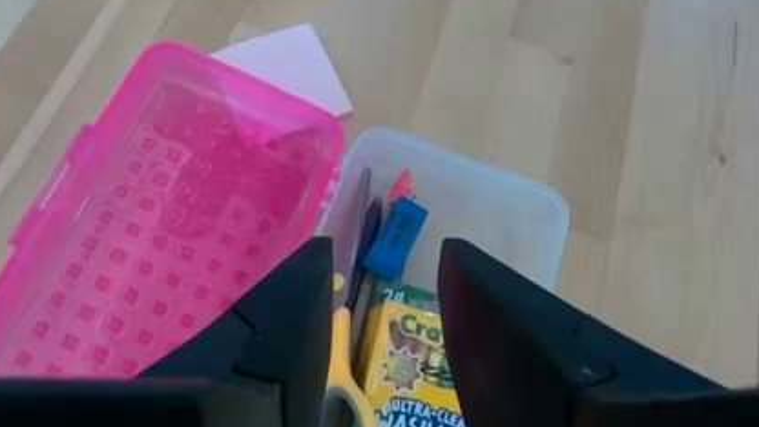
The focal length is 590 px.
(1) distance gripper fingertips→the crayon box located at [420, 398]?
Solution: 20.2 centimetres from the fingertips.
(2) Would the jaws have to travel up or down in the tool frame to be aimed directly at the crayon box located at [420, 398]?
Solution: Move the gripper down.
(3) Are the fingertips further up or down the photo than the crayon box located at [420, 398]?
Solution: The fingertips are further up in the photo.
